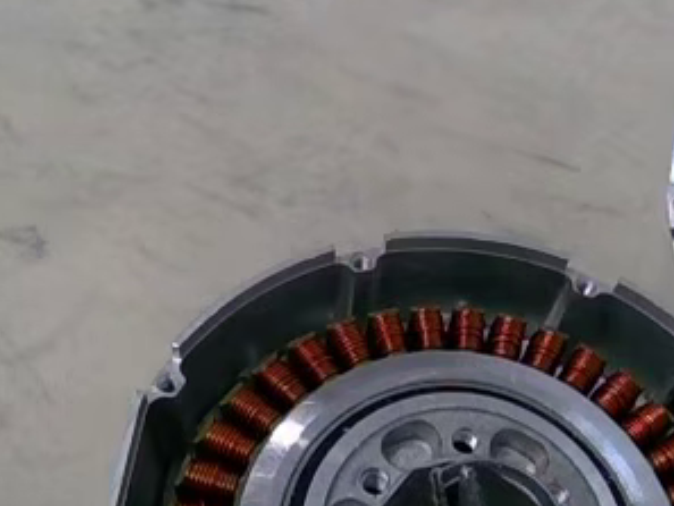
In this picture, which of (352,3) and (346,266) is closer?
(346,266)

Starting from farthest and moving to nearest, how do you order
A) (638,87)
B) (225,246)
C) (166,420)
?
(638,87) > (225,246) > (166,420)

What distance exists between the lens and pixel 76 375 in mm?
122

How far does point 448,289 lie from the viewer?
4.53 inches

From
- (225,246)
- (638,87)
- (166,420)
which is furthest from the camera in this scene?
(638,87)

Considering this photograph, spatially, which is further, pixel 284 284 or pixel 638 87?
pixel 638 87

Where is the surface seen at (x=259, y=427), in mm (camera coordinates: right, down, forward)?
(-9, 20, 103)

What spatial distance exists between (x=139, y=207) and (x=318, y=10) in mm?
55

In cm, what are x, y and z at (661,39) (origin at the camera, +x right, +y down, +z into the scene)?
(6.1, -4.0, 17.3)

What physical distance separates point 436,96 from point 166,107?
0.046 meters

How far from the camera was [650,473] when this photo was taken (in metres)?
0.100

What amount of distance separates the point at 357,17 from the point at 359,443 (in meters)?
0.095

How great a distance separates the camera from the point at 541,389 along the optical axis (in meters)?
0.106

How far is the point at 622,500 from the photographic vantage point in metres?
0.098

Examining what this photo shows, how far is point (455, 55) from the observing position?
0.166 m

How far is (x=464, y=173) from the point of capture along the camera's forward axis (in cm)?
14.8

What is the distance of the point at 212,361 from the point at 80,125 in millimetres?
61

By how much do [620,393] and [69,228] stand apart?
0.083 metres

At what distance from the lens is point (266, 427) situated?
0.103 meters

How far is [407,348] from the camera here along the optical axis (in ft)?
0.365

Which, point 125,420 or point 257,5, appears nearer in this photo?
point 125,420

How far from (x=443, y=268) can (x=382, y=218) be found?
29 mm

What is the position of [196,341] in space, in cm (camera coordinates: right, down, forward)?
(-1.6, 1.0, 10.3)
